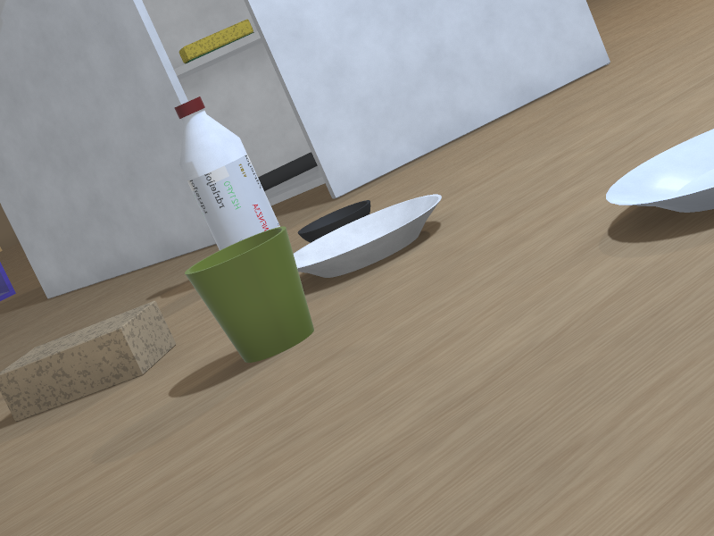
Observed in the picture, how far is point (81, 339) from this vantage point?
3.370 feet

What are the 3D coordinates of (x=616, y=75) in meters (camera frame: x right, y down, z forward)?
(0.326, -0.242, 1.569)

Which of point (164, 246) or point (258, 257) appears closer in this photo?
point (258, 257)

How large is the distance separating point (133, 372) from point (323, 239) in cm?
23.3

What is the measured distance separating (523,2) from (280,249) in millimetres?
914

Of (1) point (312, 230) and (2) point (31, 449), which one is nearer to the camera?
(2) point (31, 449)

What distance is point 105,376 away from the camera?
101.5cm

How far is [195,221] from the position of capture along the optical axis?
1.662m

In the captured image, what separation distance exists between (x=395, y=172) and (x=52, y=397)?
2.184ft

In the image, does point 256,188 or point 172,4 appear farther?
point 172,4

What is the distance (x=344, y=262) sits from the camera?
3.384 feet

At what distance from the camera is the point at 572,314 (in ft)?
2.156

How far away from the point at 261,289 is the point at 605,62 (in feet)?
3.264

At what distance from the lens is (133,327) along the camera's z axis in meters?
1.018

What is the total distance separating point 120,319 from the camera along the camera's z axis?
3.433 ft

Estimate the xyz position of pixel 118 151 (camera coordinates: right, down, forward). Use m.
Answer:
(-0.325, -0.158, 1.695)

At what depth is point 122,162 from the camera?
169.8cm

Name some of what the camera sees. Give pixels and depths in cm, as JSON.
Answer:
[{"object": "bowl", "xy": [316, 233], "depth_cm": 121.4}, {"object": "plate", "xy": [364, 234], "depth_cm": 114.3}]
